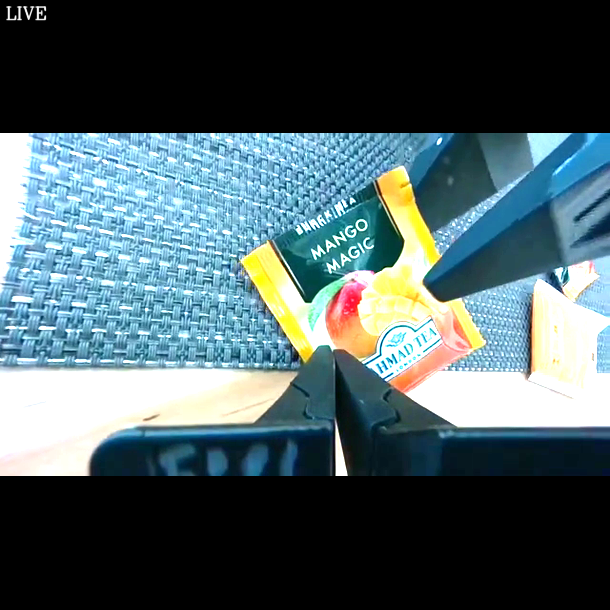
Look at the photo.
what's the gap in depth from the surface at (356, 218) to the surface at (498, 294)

69 mm

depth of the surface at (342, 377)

83 mm

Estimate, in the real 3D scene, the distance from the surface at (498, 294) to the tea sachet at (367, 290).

113 mm

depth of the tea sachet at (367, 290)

110 mm

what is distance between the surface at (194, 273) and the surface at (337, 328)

51 mm

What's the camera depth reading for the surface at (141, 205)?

91 mm

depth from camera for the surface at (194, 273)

95 mm

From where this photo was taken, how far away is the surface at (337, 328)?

109 mm

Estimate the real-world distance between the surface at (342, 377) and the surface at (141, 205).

77 mm

